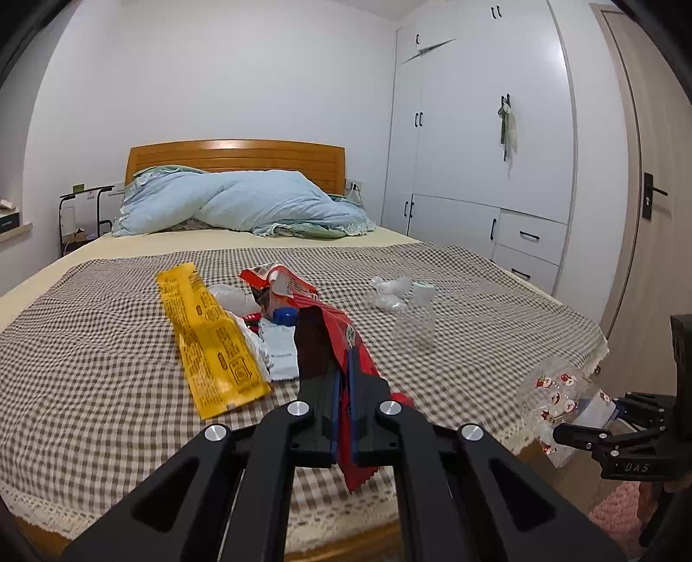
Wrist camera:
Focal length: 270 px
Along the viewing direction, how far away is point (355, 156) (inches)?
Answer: 84 in.
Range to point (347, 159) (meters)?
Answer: 2.11 m.
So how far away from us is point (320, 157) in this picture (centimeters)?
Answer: 196 cm.
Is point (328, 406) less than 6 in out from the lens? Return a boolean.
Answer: True
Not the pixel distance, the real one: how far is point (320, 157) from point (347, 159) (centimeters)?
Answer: 27 cm.
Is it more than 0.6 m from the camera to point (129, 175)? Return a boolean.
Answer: True
